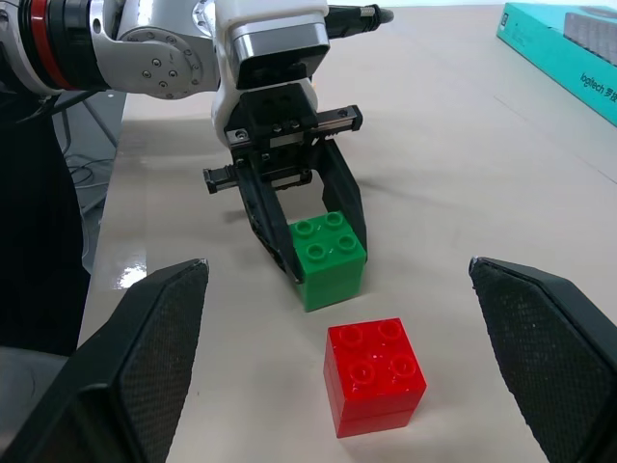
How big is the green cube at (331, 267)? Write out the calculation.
Real size ≈ 4.5 cm
Edge pixels: (317, 217), (341, 300)
Apparent size = sqrt((341 - 317)^2 + (300 - 217)^2) = 86 px
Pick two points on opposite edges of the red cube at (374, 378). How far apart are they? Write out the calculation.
Real size ≈ 4.4 cm
Edge pixels: (365, 322), (383, 429)
Apparent size = sqrt((383 - 365)^2 + (429 - 322)^2) = 109 px
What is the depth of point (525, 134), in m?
0.347
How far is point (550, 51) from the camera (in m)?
0.449
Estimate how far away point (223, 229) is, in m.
0.240
